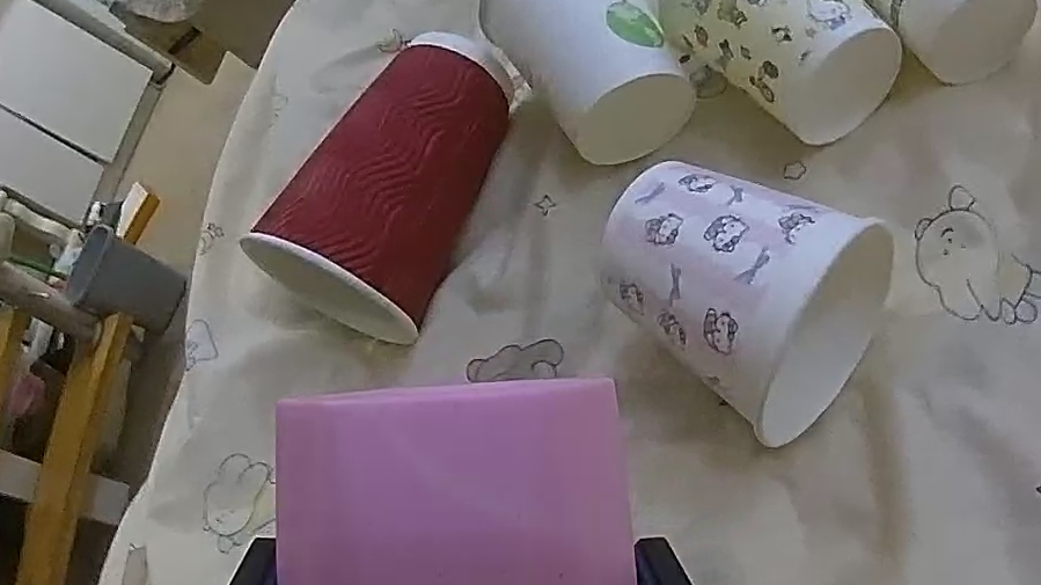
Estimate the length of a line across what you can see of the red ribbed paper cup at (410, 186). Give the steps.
Real span: about 7.2 cm
Edges: (334, 125), (462, 229)
Span in pixels = sqrt((462 - 334)^2 + (229 - 125)^2) = 165 px
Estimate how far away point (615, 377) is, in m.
0.248
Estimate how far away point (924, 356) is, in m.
0.180
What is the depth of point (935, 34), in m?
0.174
